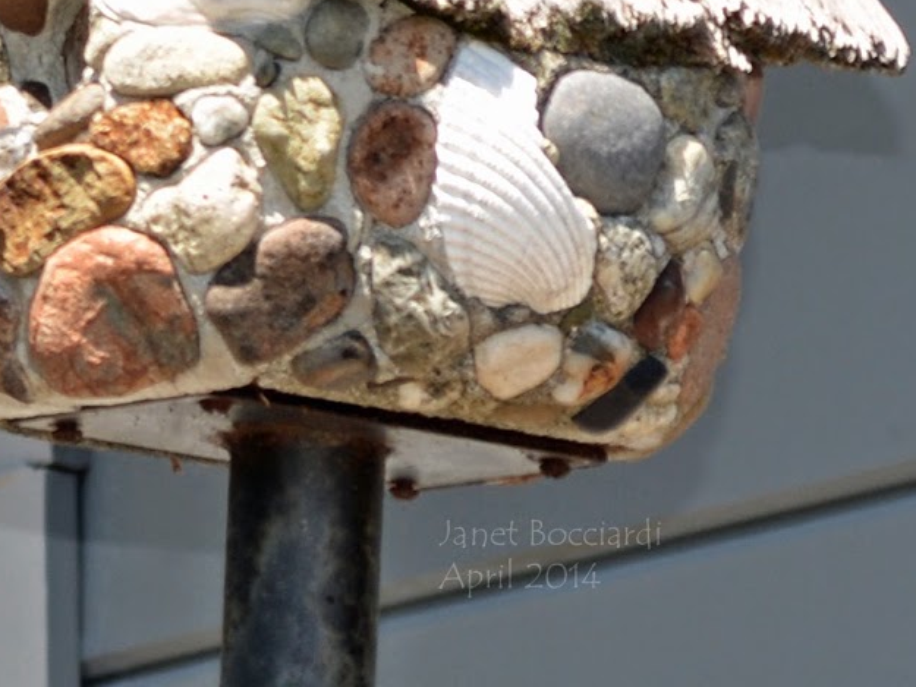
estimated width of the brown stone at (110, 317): 0.05 m
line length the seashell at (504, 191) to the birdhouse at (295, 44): 0.08 m
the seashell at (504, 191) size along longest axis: 0.08 m
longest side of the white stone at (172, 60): 0.05 m
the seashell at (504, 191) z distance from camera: 1.41 m
